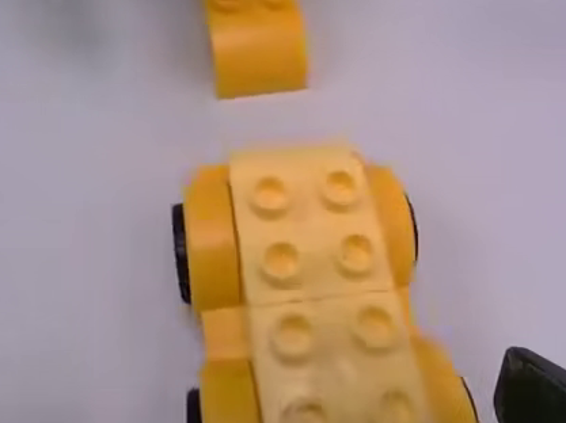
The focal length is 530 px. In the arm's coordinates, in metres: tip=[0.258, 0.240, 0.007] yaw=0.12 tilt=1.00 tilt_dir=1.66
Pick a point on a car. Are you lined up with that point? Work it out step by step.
Car: pixel (323, 319)
Where the gripper would land if lowered straight down: (238, 397)
Error right in the picture ≈ 0.018 m
Error up in the picture ≈ 0.014 m
Picture right, in the arm's axes = (cos(yaw), sin(yaw)) = (cos(0.12), sin(0.12)) = (0.993, 0.120)
Picture up, in the arm's axes = (-sin(yaw), cos(yaw)) = (-0.120, 0.993)
Move = error right × picture right + error up × picture up = 0.018 × (0.993, 0.120) + 0.014 × (-0.120, 0.993) = (0.016, 0.016) m
New position = tip + move = (0.258, 0.240) + (0.016, 0.016) = (0.274, 0.256) m
Distance to move = √(0.016² + 0.016²) = 0.023 m
Lined up (within 0.02 m)? 0.023 ≥ 0.02, so no
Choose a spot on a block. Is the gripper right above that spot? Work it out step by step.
Block: pixel (255, 25)
Where the gripper would land if lowered straight down: (238, 397)
Error right in the picture ≈ 0.007 m
Error up in the picture ≈ 0.117 m
Picture right, in the arm's axes = (cos(yaw), sin(yaw)) = (cos(0.12), sin(0.12)) = (0.993, 0.120)
Picture up, in the arm's axes = (-sin(yaw), cos(yaw)) = (-0.120, 0.993)
Move = error right × picture right + error up × picture up = 0.007 × (0.993, 0.120) + 0.117 × (-0.120, 0.993) = (-0.007, 0.117) m
New position = tip + move = (0.258, 0.240) + (-0.007, 0.117) = (0.251, 0.357) m
Distance to move = √((-0.007)² + 0.117²) = 0.117 m
Lined up (within 0.02 m)? 0.117 ≥ 0.02, so no
